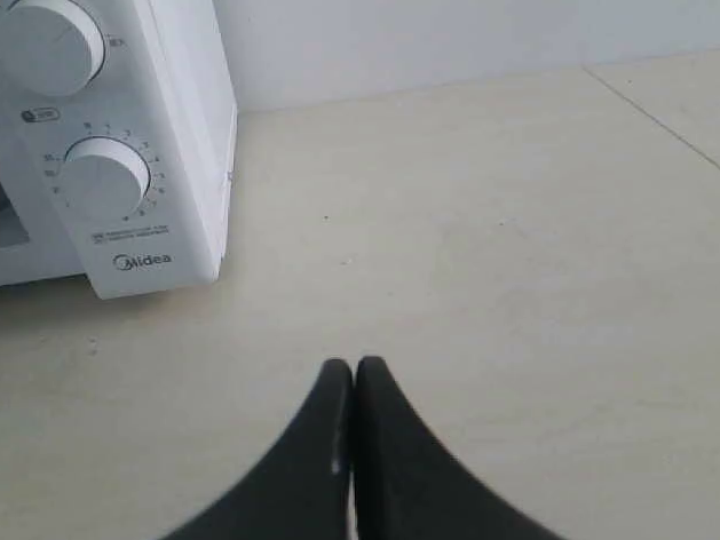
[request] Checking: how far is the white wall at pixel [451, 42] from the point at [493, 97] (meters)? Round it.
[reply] 0.08
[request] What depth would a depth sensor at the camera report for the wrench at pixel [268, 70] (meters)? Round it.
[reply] wrench not visible
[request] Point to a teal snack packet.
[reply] no teal snack packet in view
